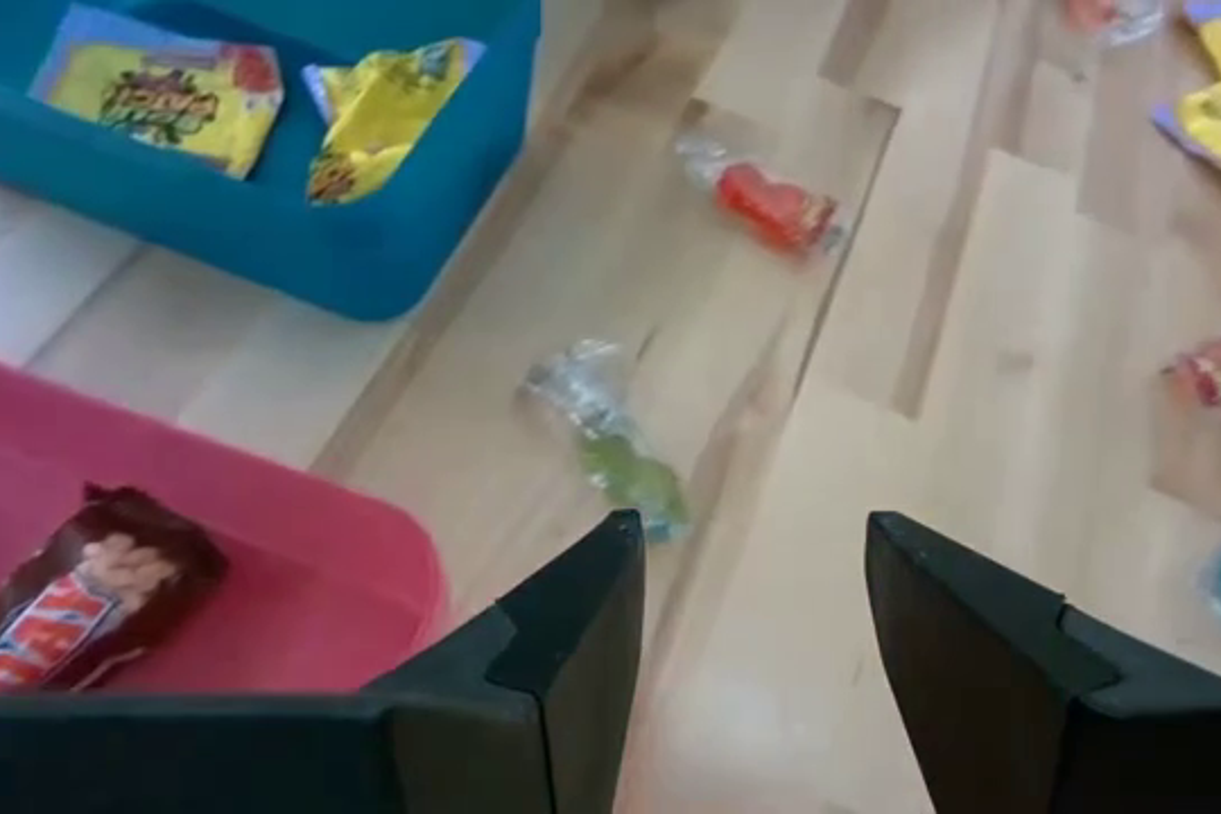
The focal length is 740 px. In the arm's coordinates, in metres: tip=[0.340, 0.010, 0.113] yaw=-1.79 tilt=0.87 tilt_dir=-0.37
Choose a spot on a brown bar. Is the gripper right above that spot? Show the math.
Brown bar: pixel (64, 600)
Where the gripper would land: (659, 676)
Gap right in the image ≈ -0.143 m
Gap up in the image ≈ 0.008 m
Image right, in the arm's axes = (cos(yaw), sin(yaw)) = (cos(-1.79), sin(-1.79)) = (-0.217, -0.976)
Image up, in the arm's axes = (-sin(yaw), cos(yaw)) = (0.976, -0.217)
Move = gap right * image right + gap up * image up = -0.143 * (-0.217, -0.976) + 0.008 * (0.976, -0.217) = (0.039, 0.138) m
New position = tip + move = (0.340, 0.010) + (0.039, 0.138) = (0.379, 0.148) m
Distance to move = sqrt(0.039^2 + 0.138^2) = 0.143 m
Lined up (within 0.02 m)? 0.143 >= 0.02, so no
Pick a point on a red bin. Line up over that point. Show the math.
Red bin: pixel (324, 575)
Where the gripper would land: (659, 676)
Gap right in the image ≈ -0.097 m
Gap up in the image ≈ 0.025 m
Image right, in the arm's axes = (cos(yaw), sin(yaw)) = (cos(-1.79), sin(-1.79)) = (-0.217, -0.976)
Image up, in the arm's axes = (-sin(yaw), cos(yaw)) = (0.976, -0.217)
Move = gap right * image right + gap up * image up = -0.097 * (-0.217, -0.976) + 0.025 * (0.976, -0.217) = (0.045, 0.089) m
New position = tip + move = (0.340, 0.010) + (0.045, 0.089) = (0.385, 0.099) m
Distance to move = sqrt(0.045^2 + 0.089^2) = 0.100 m
Lined up to begin with (within 0.02 m)? 0.100 >= 0.02, so no
